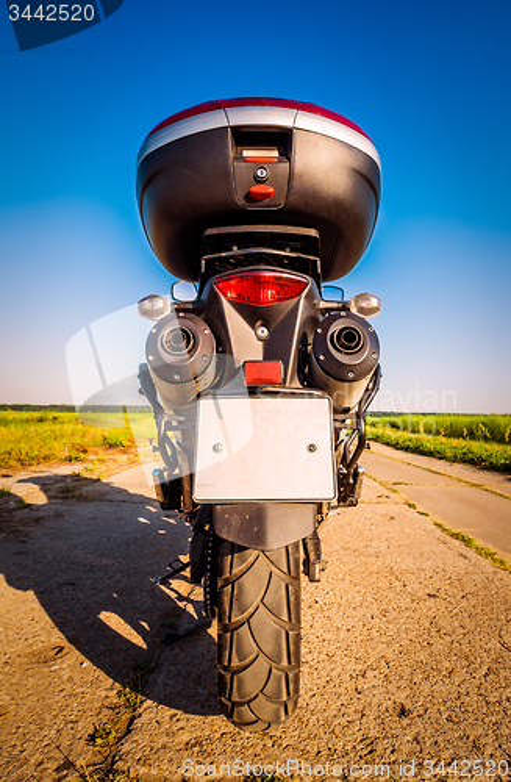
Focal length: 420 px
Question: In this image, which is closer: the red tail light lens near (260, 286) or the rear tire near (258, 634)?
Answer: The rear tire

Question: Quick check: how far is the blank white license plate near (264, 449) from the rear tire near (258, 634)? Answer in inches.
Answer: Roughly 13.0 inches

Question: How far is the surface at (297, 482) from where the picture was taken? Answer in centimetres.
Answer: Roughly 76.3 centimetres

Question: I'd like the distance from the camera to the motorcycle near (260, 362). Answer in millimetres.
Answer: Roughly 890 millimetres

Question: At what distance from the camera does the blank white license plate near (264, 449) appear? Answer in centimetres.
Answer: Roughly 77.5 centimetres

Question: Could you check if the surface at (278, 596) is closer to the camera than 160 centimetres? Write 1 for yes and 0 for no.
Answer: 1

